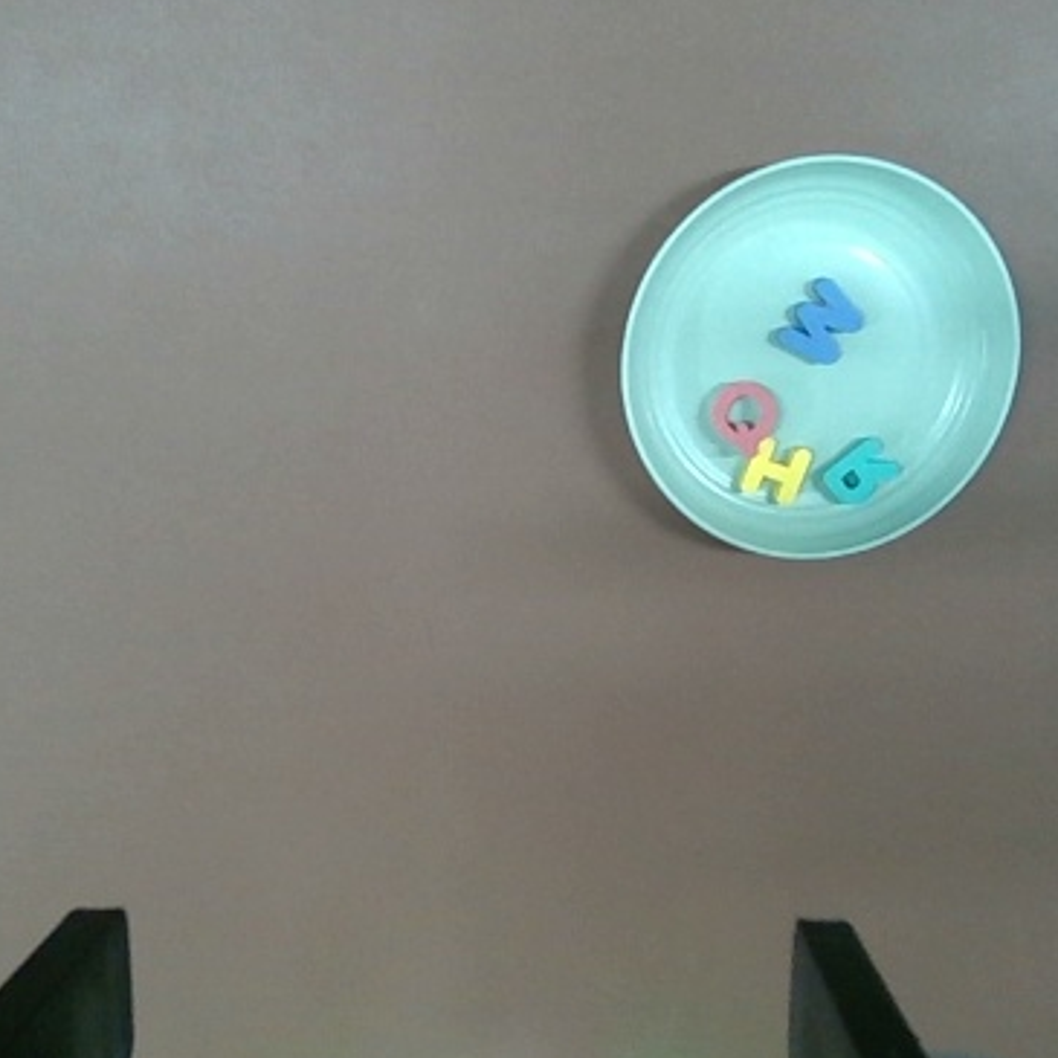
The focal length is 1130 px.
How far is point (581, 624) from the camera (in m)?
0.617
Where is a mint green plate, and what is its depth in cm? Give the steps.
Pixel: (888, 366)
Endpoints: (674, 503), (967, 210)
Apparent size = sqrt((967 - 674)^2 + (503 - 210)^2) = 414 px
True size: about 19.9 cm
Depth = focal length * true size / apparent size = 1130 * 19.9 / 414 = 54.3 cm
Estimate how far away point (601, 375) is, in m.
0.577
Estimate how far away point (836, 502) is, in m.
0.593
